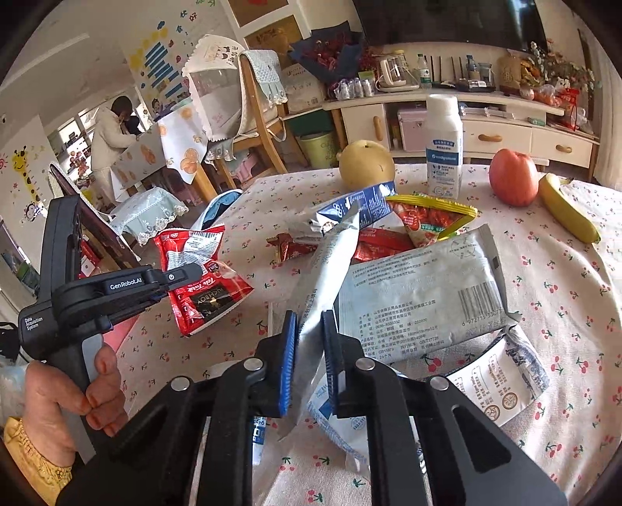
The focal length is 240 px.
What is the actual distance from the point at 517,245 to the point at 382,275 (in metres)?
0.170

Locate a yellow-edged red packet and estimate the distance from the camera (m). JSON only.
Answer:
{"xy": [432, 218], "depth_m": 0.192}

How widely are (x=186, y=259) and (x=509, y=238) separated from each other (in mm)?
346

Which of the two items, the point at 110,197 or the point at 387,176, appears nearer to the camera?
the point at 387,176

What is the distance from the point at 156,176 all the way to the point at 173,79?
100.0 cm

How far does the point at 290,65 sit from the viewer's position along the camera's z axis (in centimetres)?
122.3

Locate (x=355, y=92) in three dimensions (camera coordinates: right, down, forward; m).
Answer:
(0.231, -0.885, 1.047)

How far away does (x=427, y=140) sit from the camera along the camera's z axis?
0.245 metres

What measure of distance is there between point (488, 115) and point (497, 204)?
3.752ft

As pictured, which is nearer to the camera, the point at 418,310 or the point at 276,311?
the point at 418,310

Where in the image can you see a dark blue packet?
(358,206)

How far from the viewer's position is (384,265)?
193 millimetres

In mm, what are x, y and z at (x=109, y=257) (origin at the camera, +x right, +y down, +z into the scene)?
(-1722, -1, 1484)

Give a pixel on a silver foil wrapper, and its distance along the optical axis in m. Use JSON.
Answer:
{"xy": [331, 273], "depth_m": 0.125}

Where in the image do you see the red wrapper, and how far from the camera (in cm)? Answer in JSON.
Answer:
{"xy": [217, 283], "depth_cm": 20.9}

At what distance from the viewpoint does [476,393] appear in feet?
0.343

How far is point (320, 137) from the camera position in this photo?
136.2cm

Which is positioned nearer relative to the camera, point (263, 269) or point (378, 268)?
point (378, 268)

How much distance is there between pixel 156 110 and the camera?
1843 millimetres

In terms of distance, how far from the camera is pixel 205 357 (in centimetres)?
21.5

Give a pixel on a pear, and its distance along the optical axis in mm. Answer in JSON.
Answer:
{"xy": [367, 162], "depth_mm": 291}

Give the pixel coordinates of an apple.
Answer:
(513, 177)

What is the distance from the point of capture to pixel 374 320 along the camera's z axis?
167mm
